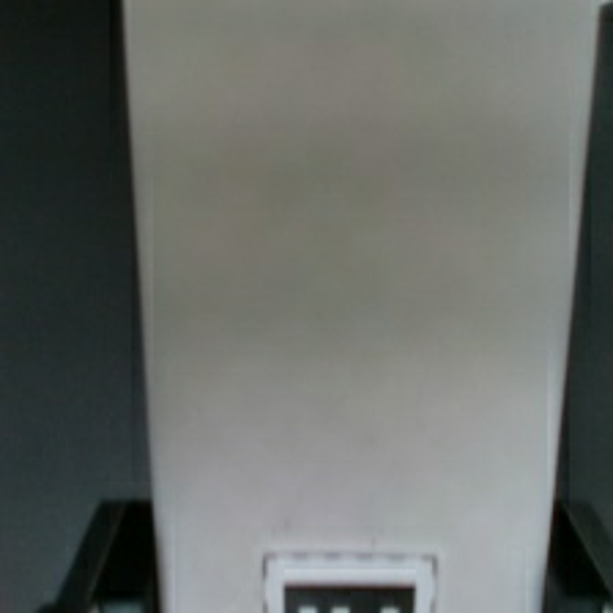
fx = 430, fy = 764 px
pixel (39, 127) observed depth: 9 centimetres
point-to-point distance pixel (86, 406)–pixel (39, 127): 3 centimetres
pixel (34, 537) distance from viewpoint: 10 centimetres
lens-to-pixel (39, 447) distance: 10 centimetres
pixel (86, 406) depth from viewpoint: 10 centimetres
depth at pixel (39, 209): 9 centimetres
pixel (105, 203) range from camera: 9 centimetres
